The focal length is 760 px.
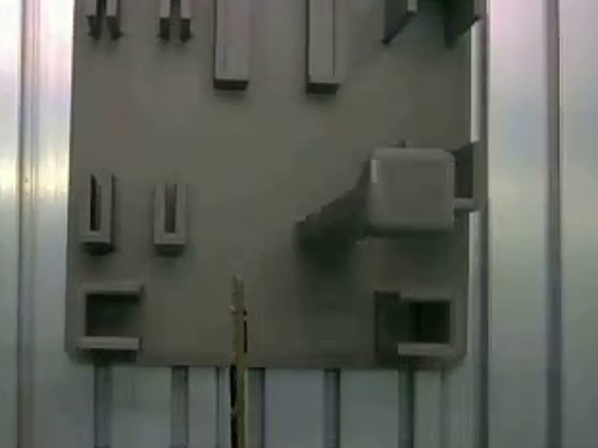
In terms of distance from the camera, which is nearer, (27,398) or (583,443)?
(27,398)

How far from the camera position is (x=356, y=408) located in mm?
398

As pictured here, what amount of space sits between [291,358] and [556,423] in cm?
14.7

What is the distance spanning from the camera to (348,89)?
409 millimetres

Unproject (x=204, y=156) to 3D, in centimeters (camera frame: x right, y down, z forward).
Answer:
(-4.9, -3.4, 39.2)

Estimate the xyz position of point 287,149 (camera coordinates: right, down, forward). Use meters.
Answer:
(-0.007, -0.038, 0.400)

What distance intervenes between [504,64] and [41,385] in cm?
29.9

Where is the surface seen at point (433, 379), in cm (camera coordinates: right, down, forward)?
(7.0, 8.2, 40.7)

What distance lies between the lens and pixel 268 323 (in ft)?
1.28

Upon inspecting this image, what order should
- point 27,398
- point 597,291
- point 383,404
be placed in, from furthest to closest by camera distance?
point 597,291, point 383,404, point 27,398

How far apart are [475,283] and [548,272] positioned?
0.04 metres

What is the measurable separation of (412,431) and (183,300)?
0.14m

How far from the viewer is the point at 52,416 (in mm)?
372

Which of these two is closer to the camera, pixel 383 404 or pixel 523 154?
pixel 383 404

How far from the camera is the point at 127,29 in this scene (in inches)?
15.50

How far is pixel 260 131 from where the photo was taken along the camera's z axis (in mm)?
398

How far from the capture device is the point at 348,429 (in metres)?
0.40

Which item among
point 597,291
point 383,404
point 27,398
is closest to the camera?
point 27,398

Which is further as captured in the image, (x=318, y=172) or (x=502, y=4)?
(x=502, y=4)

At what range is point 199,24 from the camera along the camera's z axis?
39.8 centimetres

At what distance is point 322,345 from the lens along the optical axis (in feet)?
1.29

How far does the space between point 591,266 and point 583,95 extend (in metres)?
0.09
